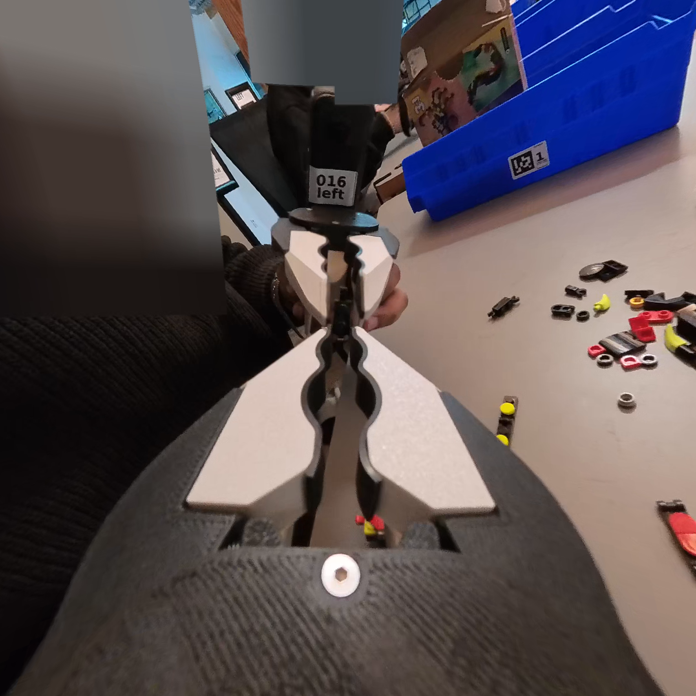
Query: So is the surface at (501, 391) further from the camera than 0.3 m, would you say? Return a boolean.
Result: false
